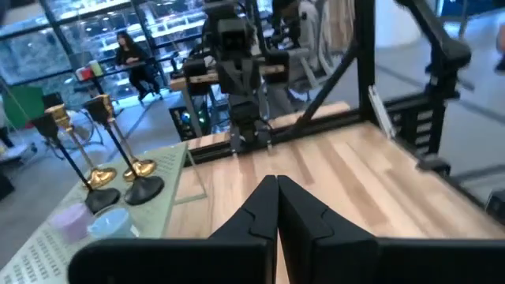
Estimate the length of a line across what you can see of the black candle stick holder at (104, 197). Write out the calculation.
Real size ≈ 16.7 cm
Opposite edges: (33, 119), (108, 205)
Size in pixels = √((108 − 33)² + (205 − 119)²) = 114 px
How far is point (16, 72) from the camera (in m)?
4.07
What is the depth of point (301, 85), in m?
2.26
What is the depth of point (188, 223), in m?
0.57
